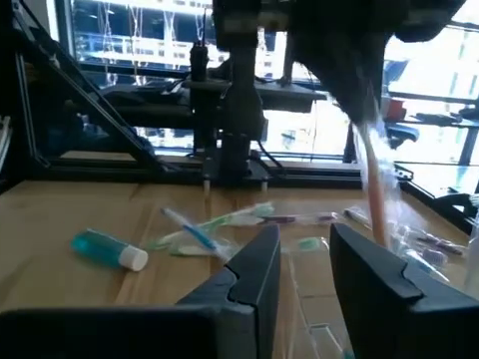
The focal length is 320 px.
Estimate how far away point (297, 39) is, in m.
0.216
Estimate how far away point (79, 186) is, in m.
0.546
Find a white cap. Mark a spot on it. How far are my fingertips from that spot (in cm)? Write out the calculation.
Where the fingertips would meet: pixel (309, 234), depth ≈ 10.9 cm
White cap: pixel (134, 257), depth ≈ 34.6 cm
Ahead = object depth - fingertip depth = 34.6 - 10.9 = 23.7 cm
Right of the fingertips ≈ -16.6 cm
Down from the fingertips ≈ 6.6 cm
Distance = √(ahead² + right² + down²) = √(23.7² + (-16.6)² + 6.6²) = 29.7 cm
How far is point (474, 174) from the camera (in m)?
3.486
